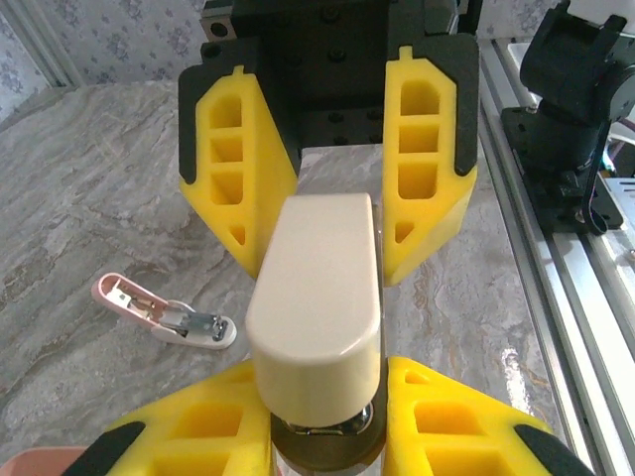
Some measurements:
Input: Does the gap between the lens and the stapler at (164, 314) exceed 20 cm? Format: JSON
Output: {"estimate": true}
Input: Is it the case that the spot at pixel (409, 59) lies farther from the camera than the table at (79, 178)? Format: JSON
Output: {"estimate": false}
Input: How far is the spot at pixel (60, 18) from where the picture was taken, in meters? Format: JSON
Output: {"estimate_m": 0.660}
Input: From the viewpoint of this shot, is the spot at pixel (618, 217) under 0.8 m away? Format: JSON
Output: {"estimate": true}
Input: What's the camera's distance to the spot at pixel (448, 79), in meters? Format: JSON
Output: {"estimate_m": 0.108}
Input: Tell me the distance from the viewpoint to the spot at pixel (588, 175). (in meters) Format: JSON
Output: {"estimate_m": 0.382}
